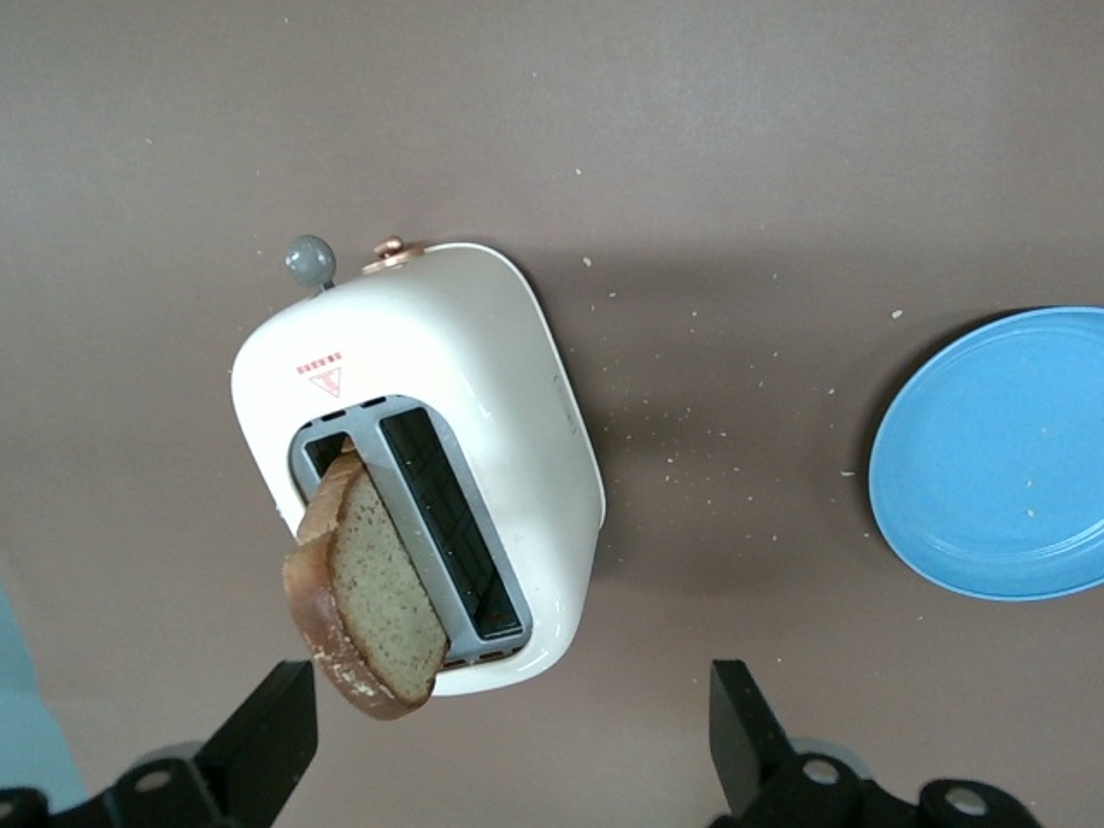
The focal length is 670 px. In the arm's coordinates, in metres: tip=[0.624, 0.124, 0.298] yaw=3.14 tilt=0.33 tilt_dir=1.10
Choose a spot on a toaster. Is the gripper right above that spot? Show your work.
Toaster: at (423, 361)
Spot straight below the gripper: (609, 344)
Error right in the image ≈ -0.070 m
Error up in the image ≈ 0.035 m (measured in the arm's xy plane; from this camera angle, the point appears below the landing spot)
Image right, in the arm's axes = (cos(yaw), sin(yaw)) = (cos(3.14), sin(3.14)) = (-1.000, 0.002)
Image up, in the arm's axes = (-sin(yaw), cos(yaw)) = (-0.002, -1.000)
Move = error right · image right + error up · image up = -0.070 · (-1.000, 0.002) + 0.035 · (-0.002, -1.000) = (0.070, -0.035) m
Goal = tip + move = (0.624, 0.124) + (0.070, -0.035) = (0.694, 0.089) m
Distance to move = √(0.070² + (-0.035)²) = 0.078 m
Lined up (within 0.02 m)? 0.078 ≥ 0.02, so no
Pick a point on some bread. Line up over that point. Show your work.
Bread: at (363, 611)
Spot straight below the gripper: (609, 344)
Error right in the image ≈ -0.088 m
Error up in the image ≈ -0.060 m
Image right, in the arm's axes = (cos(yaw), sin(yaw)) = (cos(3.14), sin(3.14)) = (-1.000, 0.002)
Image up, in the arm's axes = (-sin(yaw), cos(yaw)) = (-0.002, -1.000)
Move = error right · image right + error up · image up = -0.088 · (-1.000, 0.002) + (-0.060) · (-0.002, -1.000) = (0.088, 0.060) m
Goal = tip + move = (0.624, 0.124) + (0.088, 0.060) = (0.712, 0.184) m
Distance to move = √(0.088² + 0.060²) = 0.107 m
Lined up before moving (within 0.02 m)? 0.107 ≥ 0.02, so no
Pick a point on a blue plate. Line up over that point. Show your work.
Blue plate: at (987, 457)
Spot straight below the gripper: (609, 344)
Error right in the image ≈ 0.248 m
Error up in the image ≈ -0.069 m
Image right, in the arm's axes = (cos(yaw), sin(yaw)) = (cos(3.14), sin(3.14)) = (-1.000, 0.002)
Image up, in the arm's axes = (-sin(yaw), cos(yaw)) = (-0.002, -1.000)
Move = error right · image right + error up · image up = 0.248 · (-1.000, 0.002) + (-0.069) · (-0.002, -1.000) = (-0.248, 0.069) m
Goal = tip + move = (0.624, 0.124) + (-0.248, 0.069) = (0.376, 0.193) m
Distance to move = √((-0.248)² + 0.069²) = 0.257 m
Lined up before moving (within 0.02 m)? 0.257 ≥ 0.02, so no
